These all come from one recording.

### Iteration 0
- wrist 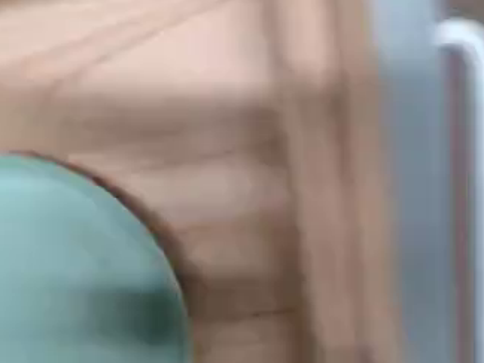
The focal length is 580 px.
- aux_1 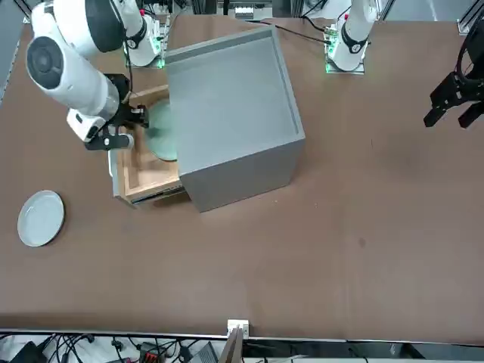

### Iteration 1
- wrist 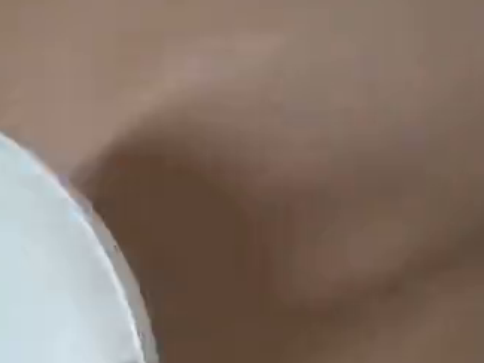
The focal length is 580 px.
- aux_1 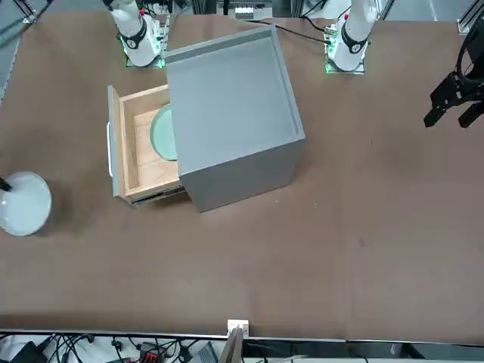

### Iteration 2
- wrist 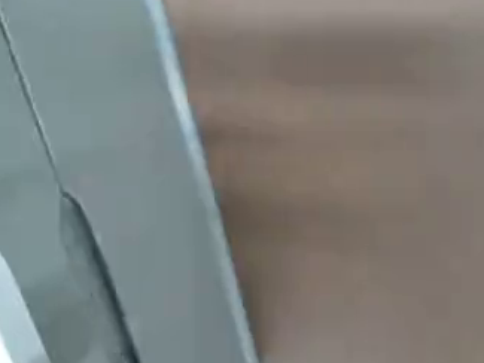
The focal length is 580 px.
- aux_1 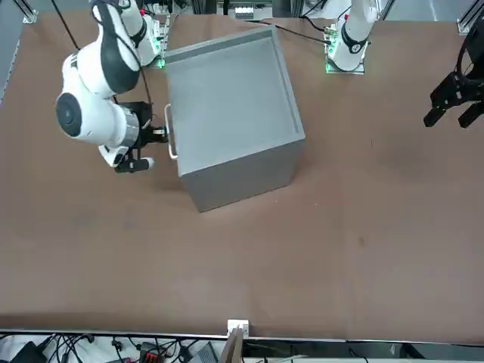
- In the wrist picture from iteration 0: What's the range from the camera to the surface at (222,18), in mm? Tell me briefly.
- The depth of the surface at (222,18) is 255 mm.
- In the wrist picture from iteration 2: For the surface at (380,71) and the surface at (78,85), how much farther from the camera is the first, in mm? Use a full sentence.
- The front-to-back separation from the surface at (78,85) back to the surface at (380,71) is 94 mm.
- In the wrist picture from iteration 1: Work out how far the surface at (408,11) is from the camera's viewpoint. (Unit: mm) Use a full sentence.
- From the look of it, the surface at (408,11) is 315 mm from the camera.
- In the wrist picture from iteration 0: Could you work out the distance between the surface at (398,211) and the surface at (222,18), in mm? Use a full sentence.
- The estimated distance from the surface at (222,18) to the surface at (398,211) is 135 mm.
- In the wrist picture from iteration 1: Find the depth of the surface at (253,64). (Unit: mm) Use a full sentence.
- Relative to the camera, the surface at (253,64) sits at a depth of 332 mm.
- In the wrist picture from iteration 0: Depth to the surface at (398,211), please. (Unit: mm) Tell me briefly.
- The surface at (398,211) sits 157 mm from the camera.
